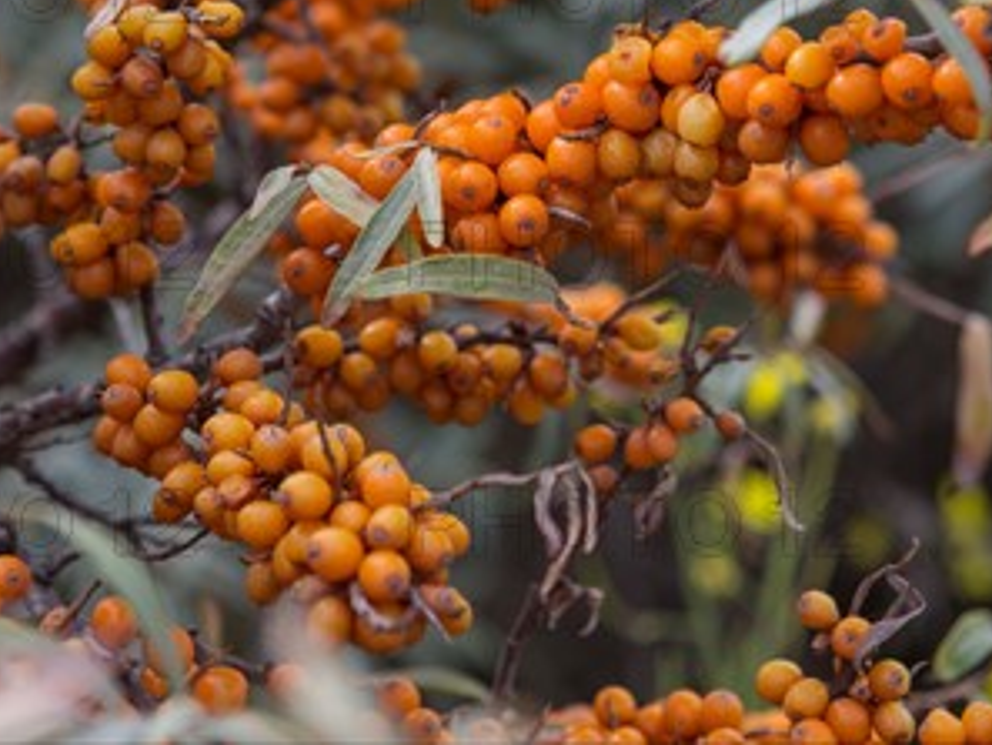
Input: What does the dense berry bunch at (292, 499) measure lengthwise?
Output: 2.5 in.
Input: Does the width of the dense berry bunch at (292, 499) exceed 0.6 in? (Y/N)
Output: Y.
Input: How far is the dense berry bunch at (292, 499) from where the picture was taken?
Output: 15.6 in.
